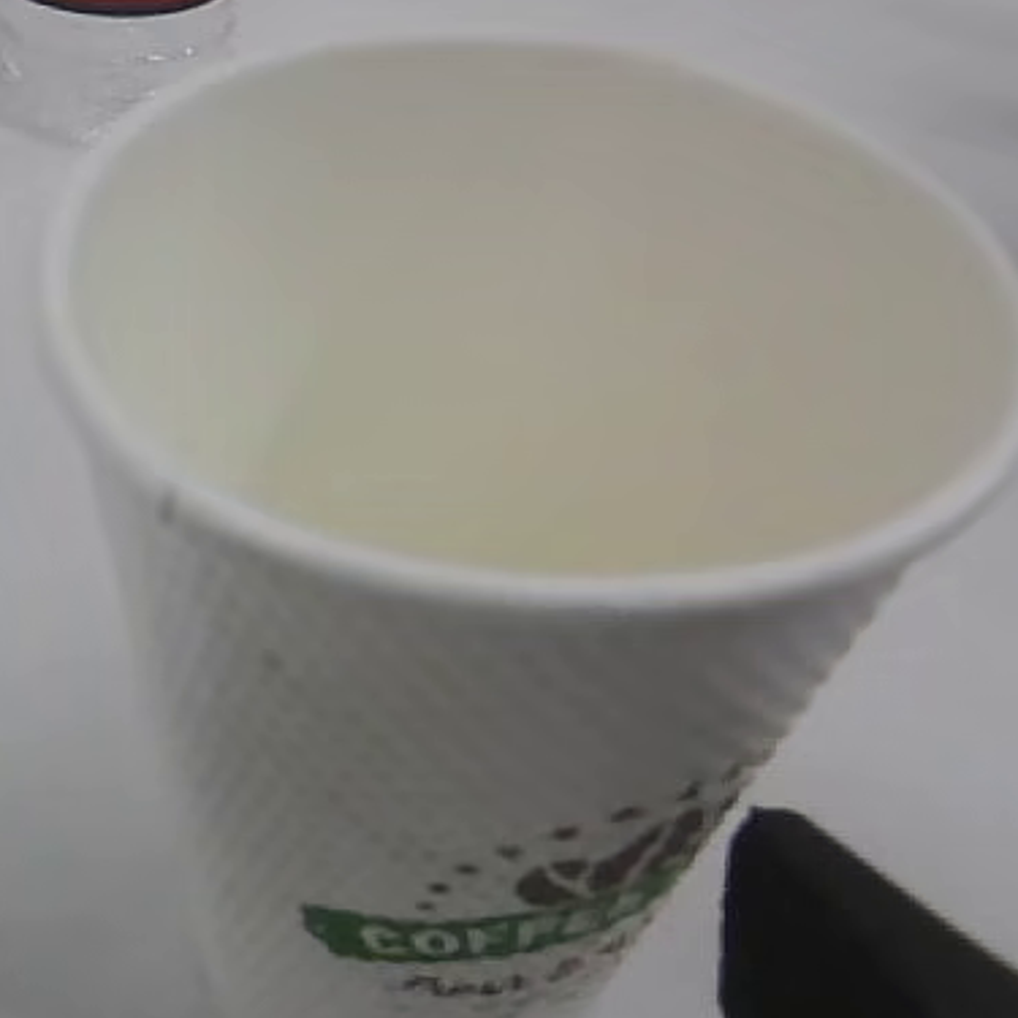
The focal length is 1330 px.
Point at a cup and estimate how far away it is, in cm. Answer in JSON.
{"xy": [530, 389], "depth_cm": 16.8}
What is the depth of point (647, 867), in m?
0.133
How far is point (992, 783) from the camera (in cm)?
23.3
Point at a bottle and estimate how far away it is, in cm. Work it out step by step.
Location: (101, 28)
Edges: (4, 47), (223, 47)
Size in pixels = 223 − 4 = 219 px
True size ≈ 6.1 cm
Depth = focal length × true size ÷ size in pixels = 1330 × 6.1 ÷ 219 = 37.0 cm
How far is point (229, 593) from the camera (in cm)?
10.0
